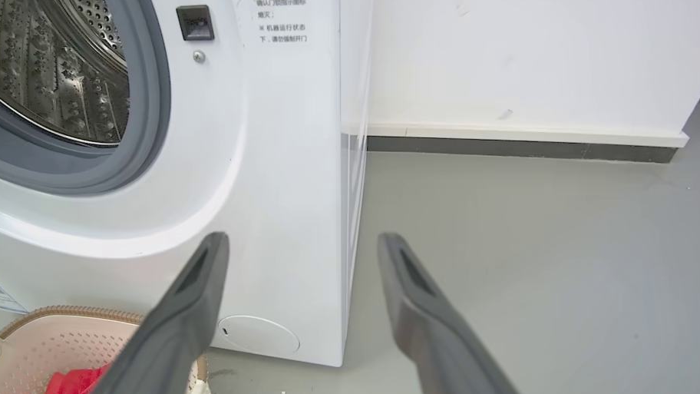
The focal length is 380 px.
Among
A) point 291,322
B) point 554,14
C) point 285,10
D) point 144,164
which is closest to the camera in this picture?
point 285,10

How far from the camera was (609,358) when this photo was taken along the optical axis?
0.572 metres

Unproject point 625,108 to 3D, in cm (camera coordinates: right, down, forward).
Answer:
(56.1, -18.0, 85.4)

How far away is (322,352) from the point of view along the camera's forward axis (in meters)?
0.499

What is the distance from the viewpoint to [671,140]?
0.879 metres

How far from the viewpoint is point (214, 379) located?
0.527 meters

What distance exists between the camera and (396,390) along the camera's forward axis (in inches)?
20.85

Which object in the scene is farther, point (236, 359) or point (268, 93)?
point (236, 359)

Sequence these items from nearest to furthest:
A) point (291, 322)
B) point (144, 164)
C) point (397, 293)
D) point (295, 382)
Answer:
point (397, 293) < point (144, 164) < point (291, 322) < point (295, 382)

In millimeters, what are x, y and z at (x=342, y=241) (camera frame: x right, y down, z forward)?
(-8, 42, 363)

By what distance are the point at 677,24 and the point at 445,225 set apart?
1.762ft

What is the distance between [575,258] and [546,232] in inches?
2.80

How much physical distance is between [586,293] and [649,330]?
95 mm

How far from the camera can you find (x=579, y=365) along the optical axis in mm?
564

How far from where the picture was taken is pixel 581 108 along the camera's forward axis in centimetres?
86.4

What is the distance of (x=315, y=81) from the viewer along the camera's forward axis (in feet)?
0.819

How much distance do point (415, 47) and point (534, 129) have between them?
1.057 feet

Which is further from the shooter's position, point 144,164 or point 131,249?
point 131,249

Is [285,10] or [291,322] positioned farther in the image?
[291,322]

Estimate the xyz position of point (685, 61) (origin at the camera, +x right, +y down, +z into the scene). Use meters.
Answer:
(0.627, -0.253, 0.787)

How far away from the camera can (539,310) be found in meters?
0.634

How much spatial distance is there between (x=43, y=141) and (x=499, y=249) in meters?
0.737

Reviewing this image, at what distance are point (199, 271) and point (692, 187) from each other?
1.075 m
